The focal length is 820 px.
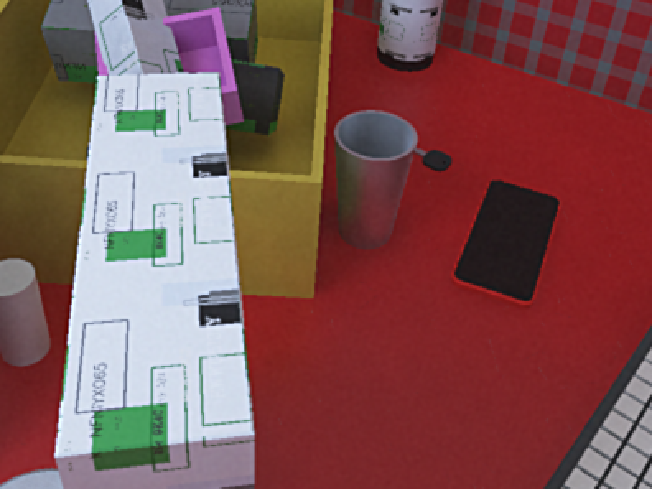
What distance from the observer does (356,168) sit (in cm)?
63.8

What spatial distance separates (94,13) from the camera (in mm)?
674

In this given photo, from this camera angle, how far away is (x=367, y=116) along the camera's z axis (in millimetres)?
673

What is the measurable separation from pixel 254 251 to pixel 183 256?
336 mm

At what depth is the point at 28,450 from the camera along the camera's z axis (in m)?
0.560

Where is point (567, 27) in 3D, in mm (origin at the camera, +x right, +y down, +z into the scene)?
(283, -255, 934)

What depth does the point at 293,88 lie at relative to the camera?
87.0cm

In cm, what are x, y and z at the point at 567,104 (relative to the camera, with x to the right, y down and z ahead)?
(26.5, -15.4, 88.3)

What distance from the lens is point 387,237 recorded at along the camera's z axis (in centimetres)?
71.0

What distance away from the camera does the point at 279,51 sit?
920 millimetres

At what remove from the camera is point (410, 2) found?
85.0cm

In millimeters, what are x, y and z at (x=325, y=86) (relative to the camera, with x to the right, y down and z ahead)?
(-1, -130, 668)

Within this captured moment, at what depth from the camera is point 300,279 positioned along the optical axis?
0.650 meters
